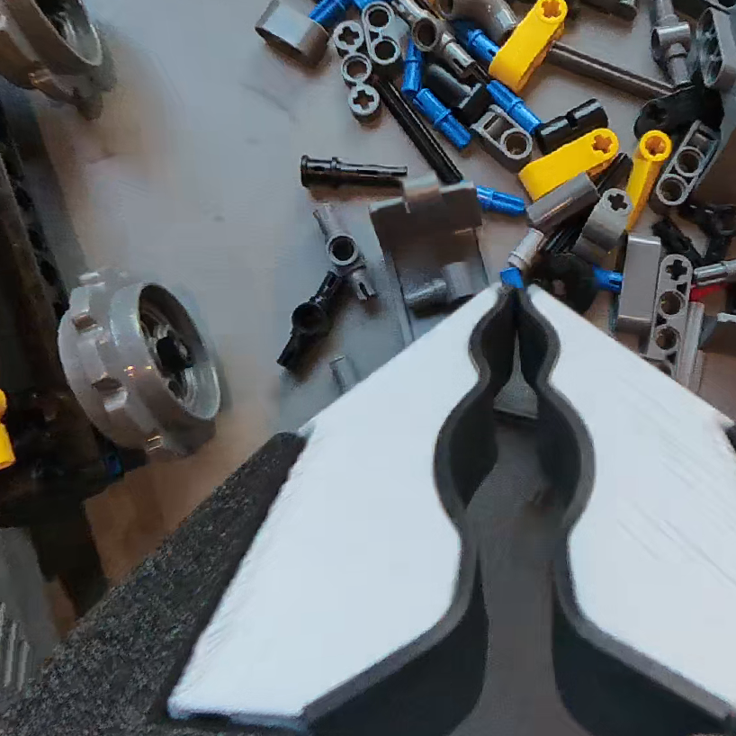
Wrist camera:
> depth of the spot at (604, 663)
~2.6 inches
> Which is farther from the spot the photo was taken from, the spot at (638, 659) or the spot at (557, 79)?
the spot at (557, 79)
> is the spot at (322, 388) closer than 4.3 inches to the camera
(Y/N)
N
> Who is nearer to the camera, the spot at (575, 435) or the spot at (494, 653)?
the spot at (575, 435)
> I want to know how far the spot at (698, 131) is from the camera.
~6.2 inches
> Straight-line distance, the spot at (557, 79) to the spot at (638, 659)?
~5.7 inches
